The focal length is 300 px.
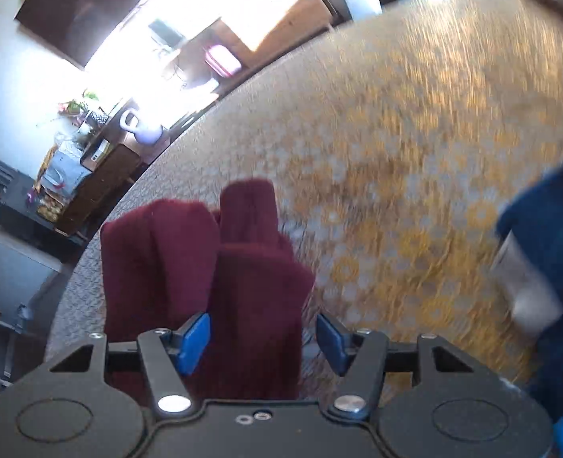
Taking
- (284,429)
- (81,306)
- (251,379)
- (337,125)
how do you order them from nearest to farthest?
(284,429) < (251,379) < (337,125) < (81,306)

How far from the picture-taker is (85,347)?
6.9cm

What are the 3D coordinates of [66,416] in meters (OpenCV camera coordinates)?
(-0.047, 0.040, 0.043)

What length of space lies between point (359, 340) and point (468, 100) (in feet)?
0.757

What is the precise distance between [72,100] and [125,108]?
0.495m

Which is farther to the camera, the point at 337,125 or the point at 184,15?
the point at 184,15

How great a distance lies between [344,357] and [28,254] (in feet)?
10.992

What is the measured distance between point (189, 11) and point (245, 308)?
1780 millimetres

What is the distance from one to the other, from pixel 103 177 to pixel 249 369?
2.026 m

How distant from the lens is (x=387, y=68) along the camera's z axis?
0.952ft

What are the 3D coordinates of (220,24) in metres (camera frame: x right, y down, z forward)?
(-0.279, -1.002, 1.179)

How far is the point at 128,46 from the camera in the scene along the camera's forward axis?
1373 millimetres

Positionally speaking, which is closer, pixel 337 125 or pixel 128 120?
pixel 337 125

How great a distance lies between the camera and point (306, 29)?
1236 mm

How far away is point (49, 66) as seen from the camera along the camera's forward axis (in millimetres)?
1302

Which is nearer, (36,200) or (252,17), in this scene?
(252,17)

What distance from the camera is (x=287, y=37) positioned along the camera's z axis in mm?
1266

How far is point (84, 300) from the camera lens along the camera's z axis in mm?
461

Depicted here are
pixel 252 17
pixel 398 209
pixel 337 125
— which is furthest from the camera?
pixel 252 17

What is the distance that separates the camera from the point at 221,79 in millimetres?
1475

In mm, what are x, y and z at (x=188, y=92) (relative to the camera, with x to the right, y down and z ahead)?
(-575, -873, 1681)

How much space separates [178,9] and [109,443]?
1862mm

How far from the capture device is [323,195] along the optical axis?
0.252 m
